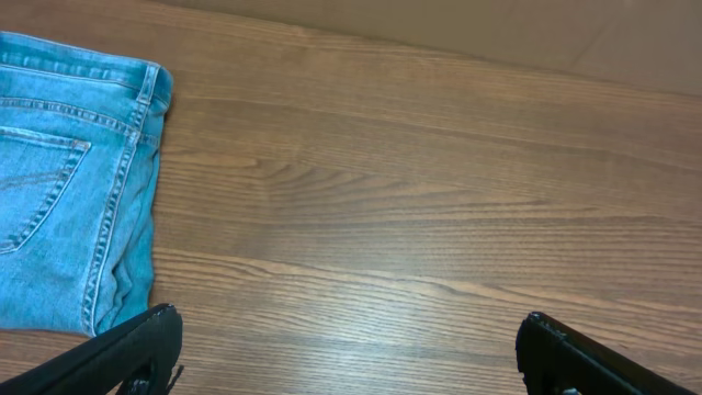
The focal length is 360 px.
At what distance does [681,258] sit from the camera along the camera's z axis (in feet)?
1.474

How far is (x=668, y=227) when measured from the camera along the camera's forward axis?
0.469m

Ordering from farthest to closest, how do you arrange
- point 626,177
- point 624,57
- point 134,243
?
point 624,57 → point 626,177 → point 134,243

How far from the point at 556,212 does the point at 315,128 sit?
0.329 m

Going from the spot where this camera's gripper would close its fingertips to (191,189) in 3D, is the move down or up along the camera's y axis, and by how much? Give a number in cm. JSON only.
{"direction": "up", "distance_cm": 4.4}

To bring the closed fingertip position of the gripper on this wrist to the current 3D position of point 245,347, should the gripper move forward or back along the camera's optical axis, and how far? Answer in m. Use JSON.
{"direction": "forward", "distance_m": 0.236}

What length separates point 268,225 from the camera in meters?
0.390

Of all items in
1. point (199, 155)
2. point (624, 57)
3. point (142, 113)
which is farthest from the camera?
point (624, 57)

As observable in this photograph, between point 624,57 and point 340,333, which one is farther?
point 624,57

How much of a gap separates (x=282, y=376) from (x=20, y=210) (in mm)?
285

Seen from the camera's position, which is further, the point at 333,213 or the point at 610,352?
the point at 333,213

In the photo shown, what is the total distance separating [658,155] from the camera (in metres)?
0.531

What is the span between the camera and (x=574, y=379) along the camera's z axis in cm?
7.3

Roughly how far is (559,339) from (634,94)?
69.9 cm

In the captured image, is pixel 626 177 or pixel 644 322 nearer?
pixel 644 322

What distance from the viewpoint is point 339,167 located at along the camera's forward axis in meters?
0.439

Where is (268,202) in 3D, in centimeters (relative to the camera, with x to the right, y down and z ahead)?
(-9.5, 0.4, 40.3)

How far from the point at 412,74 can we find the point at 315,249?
1.032 ft

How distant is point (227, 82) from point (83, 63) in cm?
15.6

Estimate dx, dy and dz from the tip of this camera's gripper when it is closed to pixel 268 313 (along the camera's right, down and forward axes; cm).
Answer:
(-8.2, 7.8, 25.3)

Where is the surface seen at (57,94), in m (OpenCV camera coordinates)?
(-0.306, -0.107, 0.365)

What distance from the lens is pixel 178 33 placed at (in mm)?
505

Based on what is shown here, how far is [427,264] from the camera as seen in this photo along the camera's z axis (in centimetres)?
39.6

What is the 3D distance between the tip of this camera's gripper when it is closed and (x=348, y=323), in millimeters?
274

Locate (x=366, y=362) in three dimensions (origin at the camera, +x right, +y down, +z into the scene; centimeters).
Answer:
(1.4, 15.7, 34.0)

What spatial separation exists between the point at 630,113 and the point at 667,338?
352 mm

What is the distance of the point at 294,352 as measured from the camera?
13.19 inches
